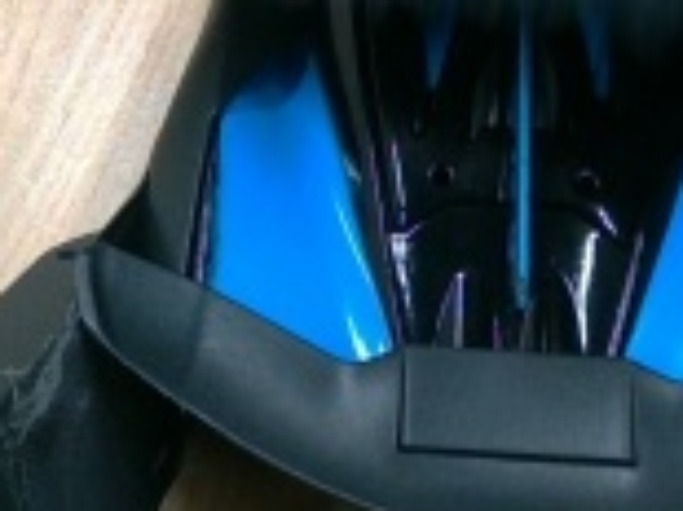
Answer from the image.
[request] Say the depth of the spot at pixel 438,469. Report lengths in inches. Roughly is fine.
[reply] 3
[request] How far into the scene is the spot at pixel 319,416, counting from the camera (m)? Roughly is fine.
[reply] 0.07
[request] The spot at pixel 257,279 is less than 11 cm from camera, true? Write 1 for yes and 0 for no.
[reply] 1
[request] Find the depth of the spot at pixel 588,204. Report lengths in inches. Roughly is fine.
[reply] 3
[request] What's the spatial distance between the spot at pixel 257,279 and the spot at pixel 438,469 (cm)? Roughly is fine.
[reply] 2
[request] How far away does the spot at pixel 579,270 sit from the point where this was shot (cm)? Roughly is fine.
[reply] 8
